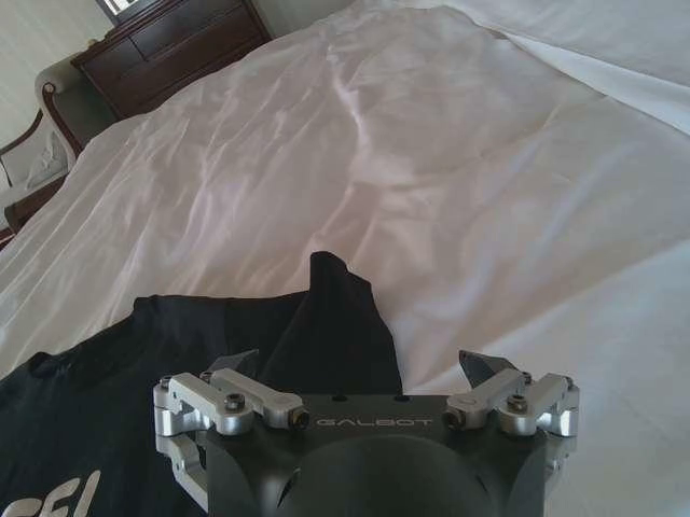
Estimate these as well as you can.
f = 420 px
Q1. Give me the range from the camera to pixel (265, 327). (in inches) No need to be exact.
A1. 14 in.

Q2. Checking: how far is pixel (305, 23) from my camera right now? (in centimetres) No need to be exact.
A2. 294 cm.

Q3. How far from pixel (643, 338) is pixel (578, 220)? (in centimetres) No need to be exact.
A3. 10 cm.

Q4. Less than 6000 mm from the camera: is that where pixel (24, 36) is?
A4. Yes.

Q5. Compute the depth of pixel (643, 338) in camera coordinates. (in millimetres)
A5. 217 mm.

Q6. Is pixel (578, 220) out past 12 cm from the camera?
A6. Yes.

